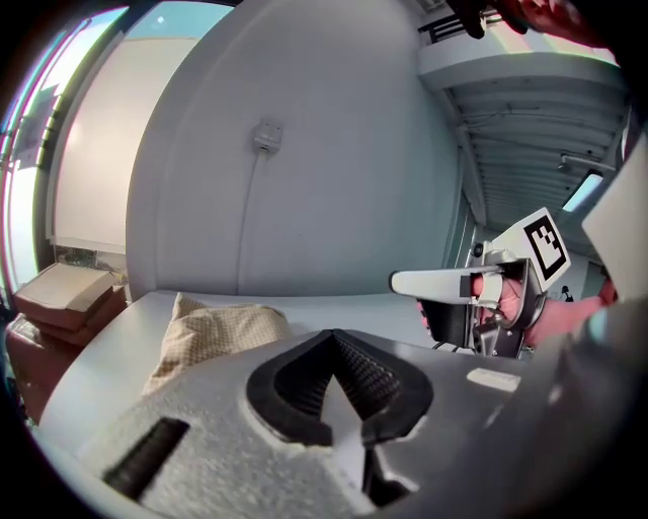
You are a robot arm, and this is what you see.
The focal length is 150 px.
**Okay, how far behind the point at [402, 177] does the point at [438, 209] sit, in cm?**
About 39.5 cm.

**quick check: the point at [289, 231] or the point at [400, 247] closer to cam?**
Pretty sure it's the point at [289, 231].

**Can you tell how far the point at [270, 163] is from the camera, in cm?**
Looks like 42.3 cm.

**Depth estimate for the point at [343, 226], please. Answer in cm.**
62.6 cm.

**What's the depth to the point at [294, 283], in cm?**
About 56.3 cm from the camera.

